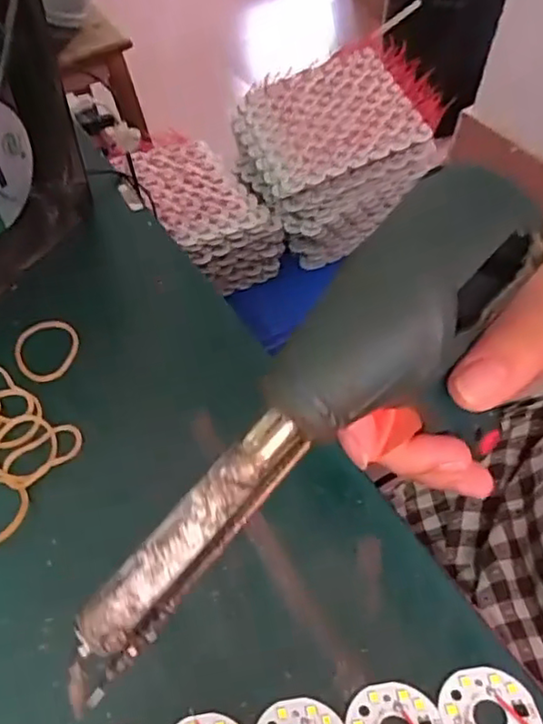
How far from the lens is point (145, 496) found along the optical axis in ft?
0.801

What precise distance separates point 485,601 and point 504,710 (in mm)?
124

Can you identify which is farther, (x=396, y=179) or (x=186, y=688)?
(x=396, y=179)

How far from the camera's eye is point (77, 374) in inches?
11.38

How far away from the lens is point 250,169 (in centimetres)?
104.8

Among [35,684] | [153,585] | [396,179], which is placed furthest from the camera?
[396,179]

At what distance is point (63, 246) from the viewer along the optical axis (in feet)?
1.127

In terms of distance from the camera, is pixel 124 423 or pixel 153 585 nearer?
pixel 153 585

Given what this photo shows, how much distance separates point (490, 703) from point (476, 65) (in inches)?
64.91

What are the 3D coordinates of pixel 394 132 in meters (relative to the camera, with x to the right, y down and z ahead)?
(0.160, -0.310, 0.969)

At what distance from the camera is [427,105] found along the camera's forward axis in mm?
994

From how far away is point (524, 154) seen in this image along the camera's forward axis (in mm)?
1554

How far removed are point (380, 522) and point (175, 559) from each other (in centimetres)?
10.5

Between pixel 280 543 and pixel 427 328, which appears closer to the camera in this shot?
pixel 427 328

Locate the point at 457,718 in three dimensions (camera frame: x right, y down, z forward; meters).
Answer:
(0.060, 0.117, 0.200)

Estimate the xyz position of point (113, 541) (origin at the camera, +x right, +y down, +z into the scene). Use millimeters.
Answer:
(-63, 71, 233)

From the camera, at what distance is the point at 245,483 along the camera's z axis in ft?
0.569

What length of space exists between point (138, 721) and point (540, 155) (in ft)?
5.168

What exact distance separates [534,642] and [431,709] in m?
0.134

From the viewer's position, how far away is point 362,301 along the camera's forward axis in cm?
18.2

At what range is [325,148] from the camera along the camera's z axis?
969 mm

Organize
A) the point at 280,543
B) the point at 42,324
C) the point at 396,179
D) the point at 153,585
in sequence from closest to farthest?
the point at 153,585
the point at 280,543
the point at 42,324
the point at 396,179
